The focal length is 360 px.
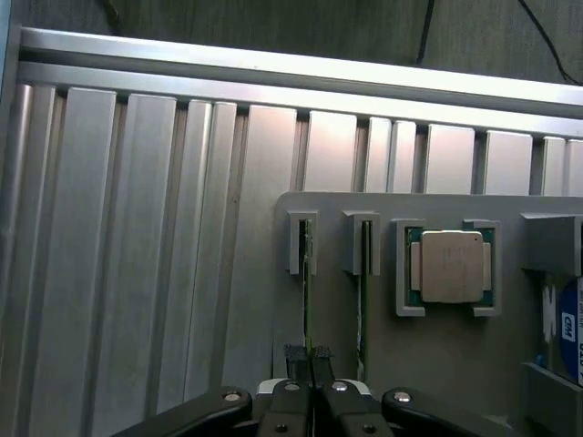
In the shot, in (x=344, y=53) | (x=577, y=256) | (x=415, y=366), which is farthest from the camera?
(x=344, y=53)

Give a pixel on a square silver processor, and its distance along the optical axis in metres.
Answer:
(449,266), 0.212 metres

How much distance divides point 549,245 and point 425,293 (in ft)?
0.255

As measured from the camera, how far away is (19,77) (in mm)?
231

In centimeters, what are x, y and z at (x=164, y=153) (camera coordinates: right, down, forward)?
(-8.2, -4.5, 23.2)

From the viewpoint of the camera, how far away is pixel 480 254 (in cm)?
21.4

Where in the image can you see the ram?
(305, 287)

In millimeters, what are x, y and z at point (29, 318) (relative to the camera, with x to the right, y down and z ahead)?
(-166, 61, 225)

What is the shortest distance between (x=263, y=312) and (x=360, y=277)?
0.066m

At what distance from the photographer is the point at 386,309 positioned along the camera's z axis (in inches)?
8.79

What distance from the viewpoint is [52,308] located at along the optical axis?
0.741ft

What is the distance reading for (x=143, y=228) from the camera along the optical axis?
23.0 cm

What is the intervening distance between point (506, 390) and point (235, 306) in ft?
0.592

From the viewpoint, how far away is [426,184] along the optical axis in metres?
0.236

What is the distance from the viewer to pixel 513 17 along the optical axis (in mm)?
1146

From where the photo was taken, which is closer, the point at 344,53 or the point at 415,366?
the point at 415,366

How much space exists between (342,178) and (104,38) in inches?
7.16

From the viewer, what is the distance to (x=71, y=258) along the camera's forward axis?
0.228 meters

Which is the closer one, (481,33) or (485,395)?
(485,395)
